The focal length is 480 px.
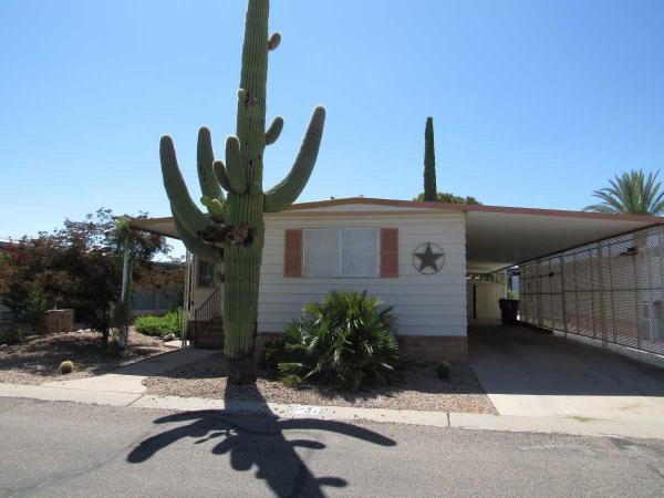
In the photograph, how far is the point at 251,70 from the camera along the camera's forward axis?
7820 mm

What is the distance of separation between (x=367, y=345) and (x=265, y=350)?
7.49 ft

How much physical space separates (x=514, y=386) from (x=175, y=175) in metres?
6.55

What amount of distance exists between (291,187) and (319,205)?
177 centimetres

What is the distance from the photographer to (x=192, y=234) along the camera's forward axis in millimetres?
8125

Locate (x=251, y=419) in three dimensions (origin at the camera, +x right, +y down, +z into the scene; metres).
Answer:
(-1.02, 2.17, 6.14)

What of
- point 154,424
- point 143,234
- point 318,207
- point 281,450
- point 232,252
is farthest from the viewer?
point 143,234

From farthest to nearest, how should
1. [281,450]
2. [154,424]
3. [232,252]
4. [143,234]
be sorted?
[143,234], [232,252], [154,424], [281,450]

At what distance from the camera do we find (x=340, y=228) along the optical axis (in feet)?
33.2

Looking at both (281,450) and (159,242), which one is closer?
(281,450)

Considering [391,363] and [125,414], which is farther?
[391,363]

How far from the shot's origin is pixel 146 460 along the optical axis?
4.61 metres

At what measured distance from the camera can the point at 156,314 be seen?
20.3 meters

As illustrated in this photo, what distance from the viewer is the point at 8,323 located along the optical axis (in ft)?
47.3

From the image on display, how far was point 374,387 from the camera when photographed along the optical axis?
7750 mm

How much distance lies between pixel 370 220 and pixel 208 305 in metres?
5.96

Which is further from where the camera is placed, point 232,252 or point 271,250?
point 271,250

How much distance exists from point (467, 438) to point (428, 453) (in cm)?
74

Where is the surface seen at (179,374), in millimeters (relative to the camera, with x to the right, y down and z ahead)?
(-2756, 2275, 8773)

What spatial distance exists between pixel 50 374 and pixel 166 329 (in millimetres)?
6332

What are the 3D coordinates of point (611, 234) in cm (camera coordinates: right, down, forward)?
(645, -35, 1119)

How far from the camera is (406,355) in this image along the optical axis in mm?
9289

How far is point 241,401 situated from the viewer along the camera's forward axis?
22.9 feet
